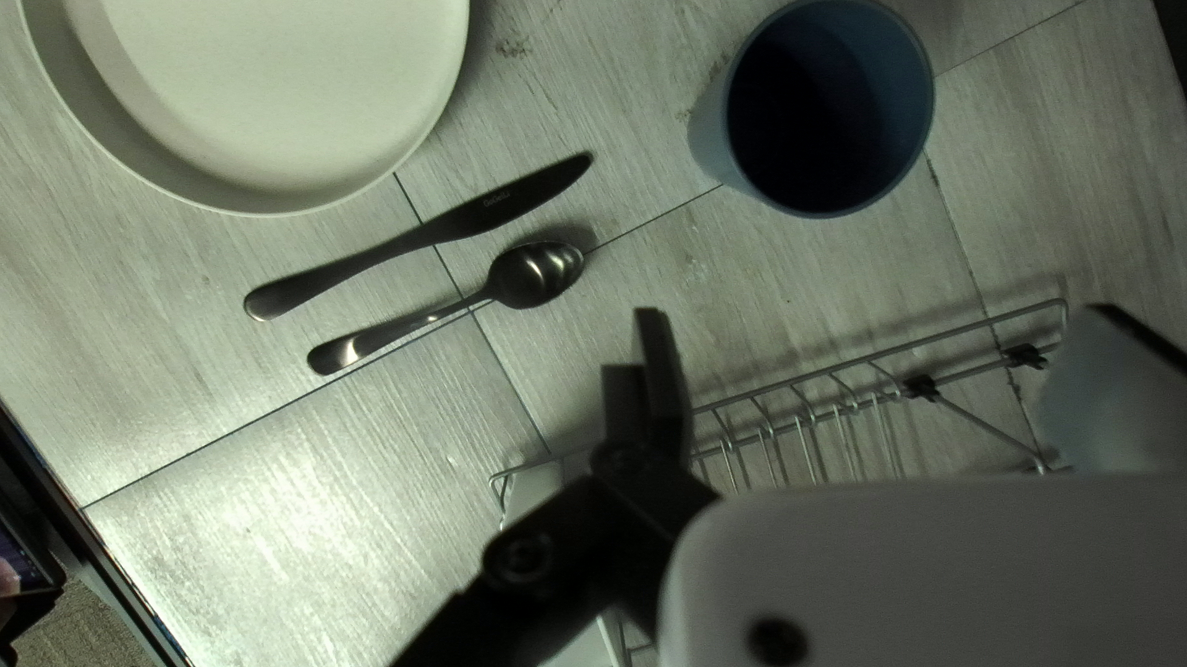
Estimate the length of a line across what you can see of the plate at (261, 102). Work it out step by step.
Physical size ≈ 21.7 cm
Opposite edges: (68, 107), (443, 107)
Size in the image = 443 - 68 = 375 px
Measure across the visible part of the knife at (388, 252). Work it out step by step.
Physical size ≈ 23.8 cm
Opposite edges: (247, 311), (585, 171)
Size in the image = √((585 - 247)² + (311 - 171)²) = 366 px
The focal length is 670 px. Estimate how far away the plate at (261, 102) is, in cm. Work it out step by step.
Depth = focal length · physical size / size in the image = 670 · 21.7 / 375 = 38.8 cm
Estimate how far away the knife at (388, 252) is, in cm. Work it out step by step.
Depth = focal length · physical size / size in the image = 670 · 23.8 / 366 = 43.6 cm
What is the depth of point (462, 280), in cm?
43.4
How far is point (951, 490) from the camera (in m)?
0.082
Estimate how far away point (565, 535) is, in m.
0.102
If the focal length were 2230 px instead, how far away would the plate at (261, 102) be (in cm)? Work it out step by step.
Depth = focal length · physical size / size in the image = 2230 · 21.7 / 375 = 129.0 cm
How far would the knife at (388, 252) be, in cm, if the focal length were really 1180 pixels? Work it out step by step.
Depth = focal length · physical size / size in the image = 1180 · 23.8 / 366 = 76.7 cm
